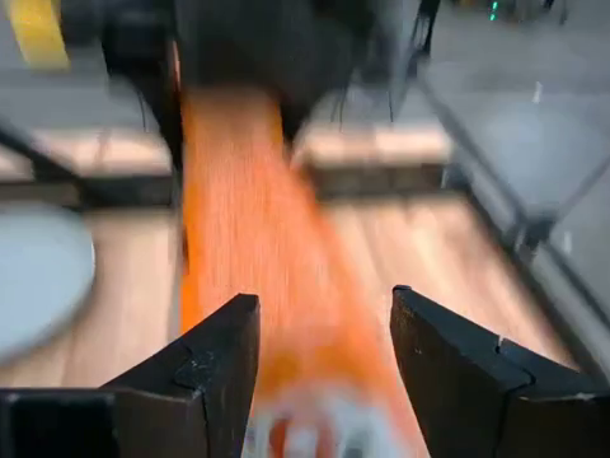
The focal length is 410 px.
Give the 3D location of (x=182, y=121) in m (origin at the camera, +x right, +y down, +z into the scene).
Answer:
(-0.064, -0.056, 0.212)

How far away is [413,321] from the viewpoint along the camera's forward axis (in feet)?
0.29

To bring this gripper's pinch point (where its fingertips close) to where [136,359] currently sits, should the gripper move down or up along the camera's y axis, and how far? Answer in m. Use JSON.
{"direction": "down", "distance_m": 0.110}

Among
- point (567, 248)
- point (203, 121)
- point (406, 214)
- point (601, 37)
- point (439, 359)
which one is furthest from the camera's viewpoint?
point (601, 37)

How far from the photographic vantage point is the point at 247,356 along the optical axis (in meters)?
0.09

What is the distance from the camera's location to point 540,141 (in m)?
2.49

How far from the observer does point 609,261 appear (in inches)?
72.99

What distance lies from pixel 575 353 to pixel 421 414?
1.529ft

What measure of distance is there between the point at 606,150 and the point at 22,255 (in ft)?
9.83

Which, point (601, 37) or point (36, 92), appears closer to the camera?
point (36, 92)

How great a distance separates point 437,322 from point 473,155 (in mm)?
2440

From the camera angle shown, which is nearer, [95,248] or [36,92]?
[95,248]

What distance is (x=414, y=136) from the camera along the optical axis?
0.73m

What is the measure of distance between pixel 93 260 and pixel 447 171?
51.7 centimetres

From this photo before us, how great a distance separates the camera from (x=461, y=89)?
285.7cm

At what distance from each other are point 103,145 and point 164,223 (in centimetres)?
19.6

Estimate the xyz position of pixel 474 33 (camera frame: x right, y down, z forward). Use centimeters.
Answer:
(148.4, -170.8, 362.9)

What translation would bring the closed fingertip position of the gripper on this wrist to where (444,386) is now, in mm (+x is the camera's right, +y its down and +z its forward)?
(19, 10, -32)

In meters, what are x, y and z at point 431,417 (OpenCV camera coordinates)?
(0.025, 0.038, 0.083)

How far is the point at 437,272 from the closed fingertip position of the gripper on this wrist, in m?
0.44

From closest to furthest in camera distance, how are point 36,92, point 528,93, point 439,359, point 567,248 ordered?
point 439,359
point 567,248
point 36,92
point 528,93

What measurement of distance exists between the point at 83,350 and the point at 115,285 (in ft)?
0.26

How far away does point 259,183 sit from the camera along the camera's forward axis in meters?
0.17

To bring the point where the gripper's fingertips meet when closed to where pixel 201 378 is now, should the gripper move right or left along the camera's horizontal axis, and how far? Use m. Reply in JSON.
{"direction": "left", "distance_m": 0.022}

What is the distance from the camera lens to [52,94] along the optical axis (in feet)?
7.60

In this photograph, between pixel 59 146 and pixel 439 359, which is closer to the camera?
pixel 439 359

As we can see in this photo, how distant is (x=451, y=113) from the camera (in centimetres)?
260.7
